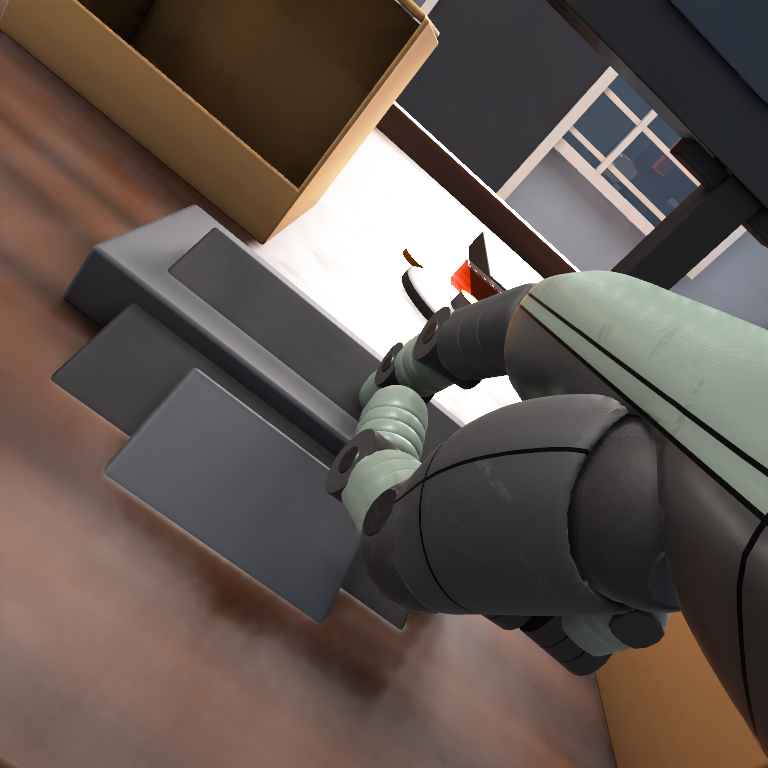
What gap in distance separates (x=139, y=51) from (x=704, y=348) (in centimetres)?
51.1

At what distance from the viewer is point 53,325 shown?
20.7 centimetres

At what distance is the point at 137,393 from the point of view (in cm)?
20.3

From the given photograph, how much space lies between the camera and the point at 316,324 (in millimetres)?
256

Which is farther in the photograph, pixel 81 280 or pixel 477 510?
pixel 81 280

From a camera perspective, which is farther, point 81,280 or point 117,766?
point 81,280

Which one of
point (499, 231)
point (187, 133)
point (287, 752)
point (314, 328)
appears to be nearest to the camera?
point (287, 752)

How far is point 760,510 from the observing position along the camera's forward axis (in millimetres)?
68

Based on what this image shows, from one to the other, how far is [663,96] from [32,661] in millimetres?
714

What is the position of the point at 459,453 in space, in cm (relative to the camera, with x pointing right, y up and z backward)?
(1.3, -1.2, -10.9)

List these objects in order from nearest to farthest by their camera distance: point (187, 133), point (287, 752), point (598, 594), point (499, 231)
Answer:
1. point (598, 594)
2. point (287, 752)
3. point (187, 133)
4. point (499, 231)

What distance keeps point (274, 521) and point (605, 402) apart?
0.130 m

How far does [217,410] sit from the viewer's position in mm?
206

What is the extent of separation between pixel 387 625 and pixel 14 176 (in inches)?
8.83

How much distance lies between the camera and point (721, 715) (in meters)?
0.222

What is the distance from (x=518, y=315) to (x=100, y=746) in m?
0.126

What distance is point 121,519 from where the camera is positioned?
17.1 centimetres

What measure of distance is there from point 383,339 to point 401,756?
0.260m

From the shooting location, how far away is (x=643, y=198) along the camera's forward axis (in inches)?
111.26

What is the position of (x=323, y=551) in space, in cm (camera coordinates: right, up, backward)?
(-1.9, -5.4, -20.4)

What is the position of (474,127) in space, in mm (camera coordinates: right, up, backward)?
(393, 1115, -2770)

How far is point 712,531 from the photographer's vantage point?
0.235 ft

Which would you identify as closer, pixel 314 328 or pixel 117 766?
pixel 117 766
